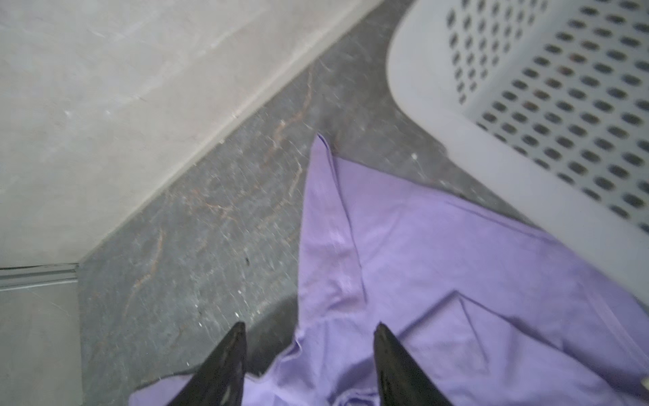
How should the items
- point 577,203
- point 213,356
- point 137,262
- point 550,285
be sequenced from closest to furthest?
point 213,356 < point 577,203 < point 550,285 < point 137,262

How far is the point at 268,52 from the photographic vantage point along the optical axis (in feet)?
0.934

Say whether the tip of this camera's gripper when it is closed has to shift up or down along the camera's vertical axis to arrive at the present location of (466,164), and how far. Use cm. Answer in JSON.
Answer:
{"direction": "up", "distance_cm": 6.7}

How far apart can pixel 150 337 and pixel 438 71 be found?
1.624 ft

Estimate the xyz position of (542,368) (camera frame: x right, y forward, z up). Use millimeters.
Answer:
(161, 158, -107)

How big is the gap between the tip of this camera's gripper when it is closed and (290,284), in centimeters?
16.9

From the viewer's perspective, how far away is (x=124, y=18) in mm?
207

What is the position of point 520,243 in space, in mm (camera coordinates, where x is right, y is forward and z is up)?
(157, 170, -28)

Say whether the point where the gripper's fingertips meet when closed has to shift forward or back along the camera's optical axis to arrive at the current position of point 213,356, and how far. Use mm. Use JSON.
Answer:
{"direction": "back", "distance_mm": 27}

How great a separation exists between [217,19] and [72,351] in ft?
2.439

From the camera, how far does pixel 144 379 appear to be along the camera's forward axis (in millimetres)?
366

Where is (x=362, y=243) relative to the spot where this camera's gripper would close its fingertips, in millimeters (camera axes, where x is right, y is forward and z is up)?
(52, 131, 13)

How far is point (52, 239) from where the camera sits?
45.2 cm

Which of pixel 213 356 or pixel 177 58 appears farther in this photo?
pixel 177 58

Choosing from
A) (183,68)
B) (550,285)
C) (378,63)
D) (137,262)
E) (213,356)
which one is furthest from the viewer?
(137,262)

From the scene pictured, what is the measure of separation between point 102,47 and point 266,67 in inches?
6.55

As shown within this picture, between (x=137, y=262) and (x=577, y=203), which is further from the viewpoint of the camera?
(x=137, y=262)

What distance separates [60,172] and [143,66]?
0.701ft

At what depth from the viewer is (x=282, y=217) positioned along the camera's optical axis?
0.898 feet

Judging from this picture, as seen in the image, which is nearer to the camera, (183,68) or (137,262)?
(183,68)

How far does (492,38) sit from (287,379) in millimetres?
323

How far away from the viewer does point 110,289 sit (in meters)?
0.448

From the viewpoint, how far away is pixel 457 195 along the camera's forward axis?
0.192 m

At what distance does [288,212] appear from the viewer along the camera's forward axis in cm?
27.0

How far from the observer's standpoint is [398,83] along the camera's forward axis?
12.1 cm

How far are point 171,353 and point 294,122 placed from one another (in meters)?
0.362

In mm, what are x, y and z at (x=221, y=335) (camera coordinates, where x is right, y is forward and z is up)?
(-118, 300, -163)
